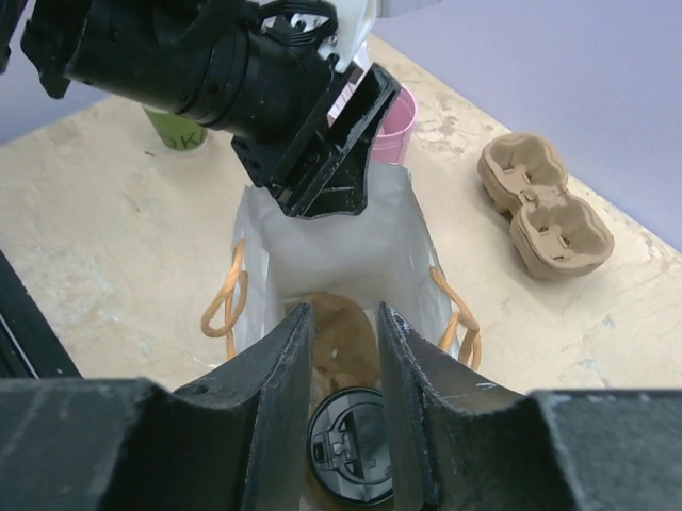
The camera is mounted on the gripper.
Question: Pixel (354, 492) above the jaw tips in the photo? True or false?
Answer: False

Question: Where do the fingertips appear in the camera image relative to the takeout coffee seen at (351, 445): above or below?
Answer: Above

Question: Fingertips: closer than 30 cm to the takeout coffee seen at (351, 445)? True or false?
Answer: True

